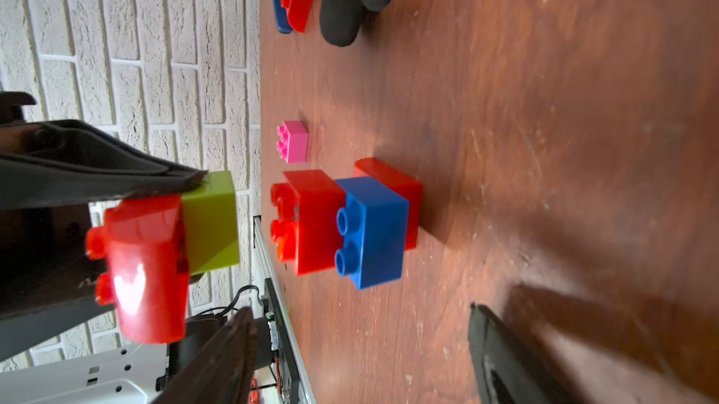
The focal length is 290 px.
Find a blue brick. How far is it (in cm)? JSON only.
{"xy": [372, 232], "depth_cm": 10.4}
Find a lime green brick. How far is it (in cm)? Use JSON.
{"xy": [212, 219], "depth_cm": 11.8}
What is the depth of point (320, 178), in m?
0.127
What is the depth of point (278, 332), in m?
0.402
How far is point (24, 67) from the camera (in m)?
0.464
